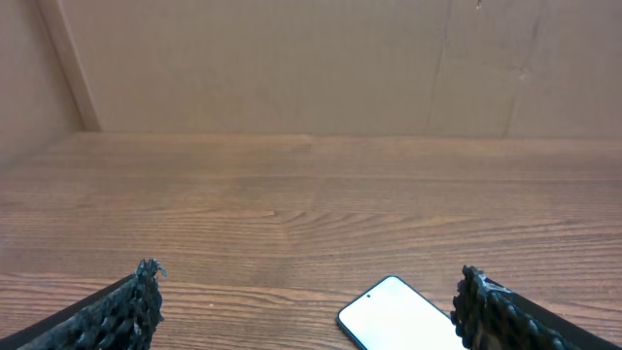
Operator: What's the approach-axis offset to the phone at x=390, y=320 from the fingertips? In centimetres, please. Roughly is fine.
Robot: The phone at x=390, y=320: 11 cm.
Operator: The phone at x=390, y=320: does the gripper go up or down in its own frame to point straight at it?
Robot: Move the gripper down.
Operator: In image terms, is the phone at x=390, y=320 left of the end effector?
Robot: no
